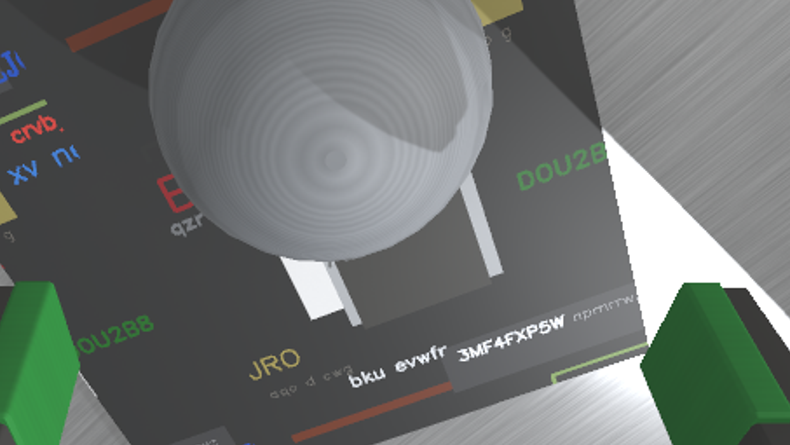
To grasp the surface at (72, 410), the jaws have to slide left.
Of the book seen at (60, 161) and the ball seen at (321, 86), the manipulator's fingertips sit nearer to the ball.
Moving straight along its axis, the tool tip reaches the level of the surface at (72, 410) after 0.07 meters.
